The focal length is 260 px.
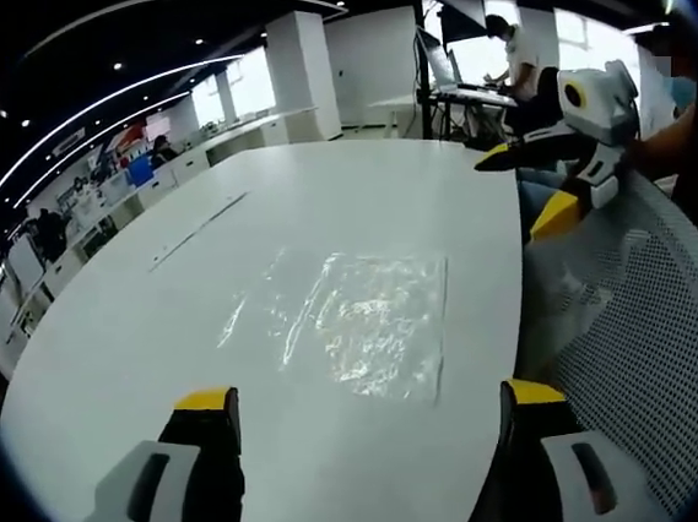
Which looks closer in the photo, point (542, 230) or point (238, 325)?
point (542, 230)

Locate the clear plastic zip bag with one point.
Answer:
(358,326)

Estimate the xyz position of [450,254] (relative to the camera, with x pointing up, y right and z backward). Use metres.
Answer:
(0.008, 0.121, -0.293)

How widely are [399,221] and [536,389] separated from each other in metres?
0.31

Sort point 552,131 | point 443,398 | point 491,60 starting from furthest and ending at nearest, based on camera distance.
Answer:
point 491,60 > point 552,131 > point 443,398

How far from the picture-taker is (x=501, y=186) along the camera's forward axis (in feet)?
1.35

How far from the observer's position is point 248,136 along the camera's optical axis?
2.69m

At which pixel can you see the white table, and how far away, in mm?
(152, 341), 261 mm

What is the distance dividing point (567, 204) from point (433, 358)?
16.3 cm

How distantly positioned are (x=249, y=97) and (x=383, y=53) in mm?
2918

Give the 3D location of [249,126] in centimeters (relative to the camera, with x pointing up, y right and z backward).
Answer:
(167.4, -126.5, -277.9)

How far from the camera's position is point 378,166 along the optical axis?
1.882ft

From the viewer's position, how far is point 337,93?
4.60m

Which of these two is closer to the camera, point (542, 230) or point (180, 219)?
point (542, 230)

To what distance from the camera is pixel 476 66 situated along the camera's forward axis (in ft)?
8.78

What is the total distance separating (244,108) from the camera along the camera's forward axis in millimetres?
4722

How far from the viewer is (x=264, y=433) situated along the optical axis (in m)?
0.17

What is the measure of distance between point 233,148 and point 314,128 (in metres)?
1.55

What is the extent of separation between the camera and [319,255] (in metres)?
0.34
